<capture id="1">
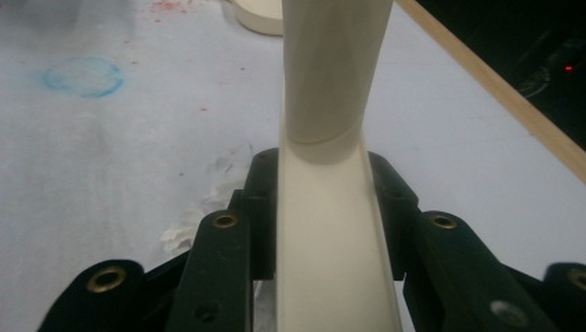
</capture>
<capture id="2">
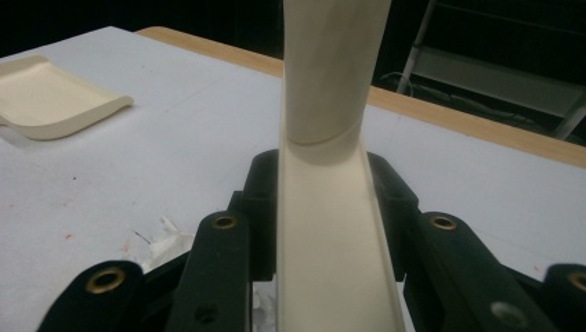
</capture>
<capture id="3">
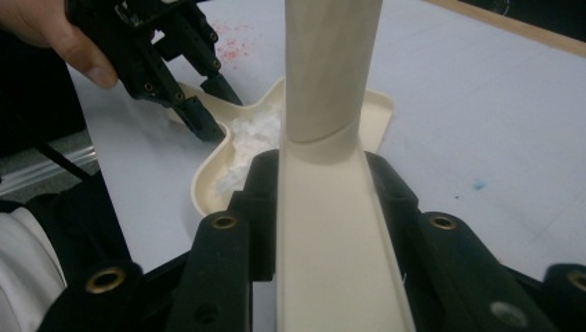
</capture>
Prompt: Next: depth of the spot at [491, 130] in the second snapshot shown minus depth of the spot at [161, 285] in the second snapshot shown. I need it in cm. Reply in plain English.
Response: The depth of the spot at [491, 130] in the second snapshot shown exceeds that of the spot at [161, 285] in the second snapshot shown by 33.5 cm.

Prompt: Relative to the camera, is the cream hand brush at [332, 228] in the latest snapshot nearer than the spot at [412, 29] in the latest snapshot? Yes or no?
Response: yes

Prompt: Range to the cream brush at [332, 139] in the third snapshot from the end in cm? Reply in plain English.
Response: The picture puts the cream brush at [332, 139] in the third snapshot from the end at a depth of 9.3 cm.

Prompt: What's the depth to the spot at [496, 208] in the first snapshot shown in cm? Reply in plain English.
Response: The spot at [496, 208] in the first snapshot shown is at a depth of 22.4 cm.

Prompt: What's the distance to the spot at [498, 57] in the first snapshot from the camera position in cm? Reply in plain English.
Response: The camera's distance to the spot at [498, 57] in the first snapshot comes out to 132.5 cm.

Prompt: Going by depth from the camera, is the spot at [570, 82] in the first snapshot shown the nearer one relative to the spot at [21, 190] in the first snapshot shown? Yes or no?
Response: no

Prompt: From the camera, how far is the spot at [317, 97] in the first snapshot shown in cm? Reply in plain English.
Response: The spot at [317, 97] in the first snapshot shown lies at roughly 8.2 cm from the camera.

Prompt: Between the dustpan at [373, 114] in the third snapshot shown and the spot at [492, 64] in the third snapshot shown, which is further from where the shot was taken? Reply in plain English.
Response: Between the spot at [492, 64] in the third snapshot shown and the dustpan at [373, 114] in the third snapshot shown, the greater distance from the camera belongs to the spot at [492, 64] in the third snapshot shown.

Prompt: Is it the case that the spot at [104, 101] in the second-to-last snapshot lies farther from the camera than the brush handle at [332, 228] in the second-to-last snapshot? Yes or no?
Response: yes

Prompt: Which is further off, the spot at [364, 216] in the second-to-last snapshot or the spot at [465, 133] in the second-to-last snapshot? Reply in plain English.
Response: Of the spot at [364, 216] in the second-to-last snapshot and the spot at [465, 133] in the second-to-last snapshot, the one with the larger depth is the spot at [465, 133] in the second-to-last snapshot.

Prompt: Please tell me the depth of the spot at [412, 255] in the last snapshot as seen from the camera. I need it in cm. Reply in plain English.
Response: Measured from the camera, the spot at [412, 255] in the last snapshot is 7.2 cm away.

